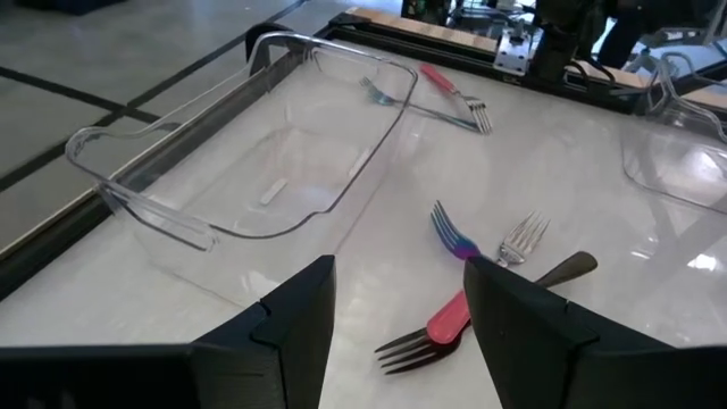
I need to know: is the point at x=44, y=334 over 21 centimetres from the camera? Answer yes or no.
Yes
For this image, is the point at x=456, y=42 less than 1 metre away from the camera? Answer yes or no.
Yes
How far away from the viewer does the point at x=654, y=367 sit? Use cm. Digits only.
4.4
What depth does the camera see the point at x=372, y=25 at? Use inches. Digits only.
26.6
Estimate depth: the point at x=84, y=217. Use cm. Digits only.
33.1
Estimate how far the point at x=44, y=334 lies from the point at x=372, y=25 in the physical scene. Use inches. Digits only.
25.3
